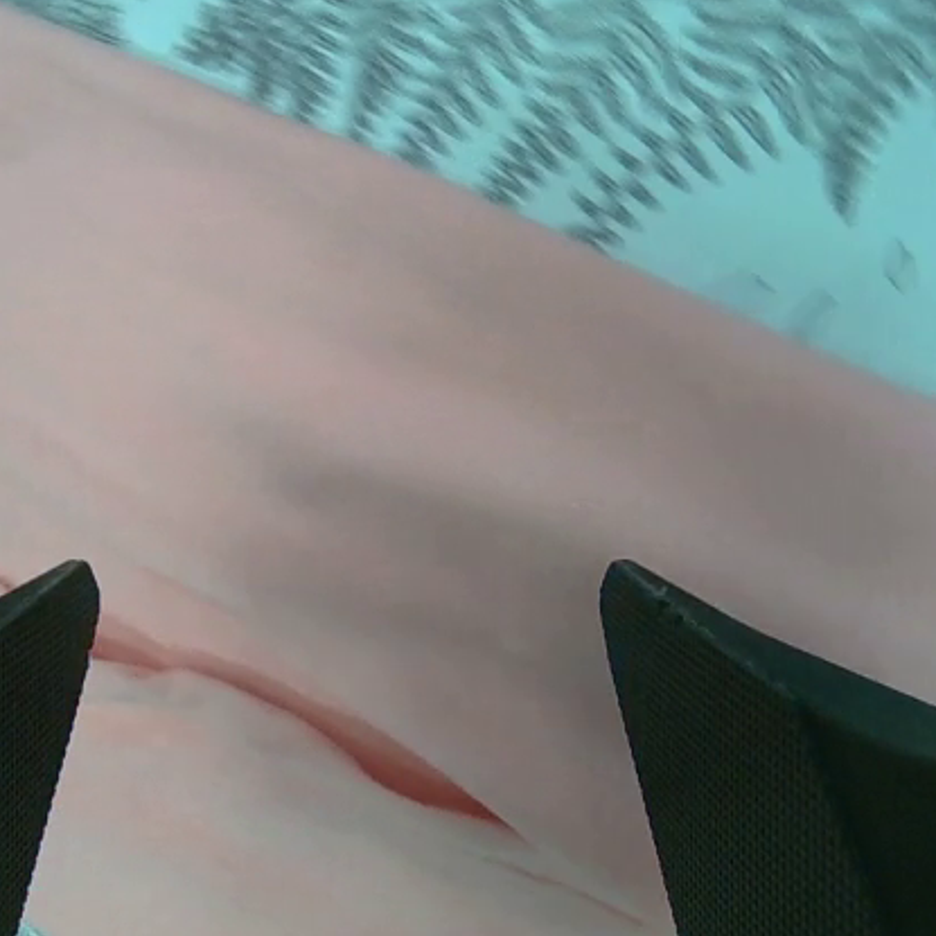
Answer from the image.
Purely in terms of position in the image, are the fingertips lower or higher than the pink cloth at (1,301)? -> lower
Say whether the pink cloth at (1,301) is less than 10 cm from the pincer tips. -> no
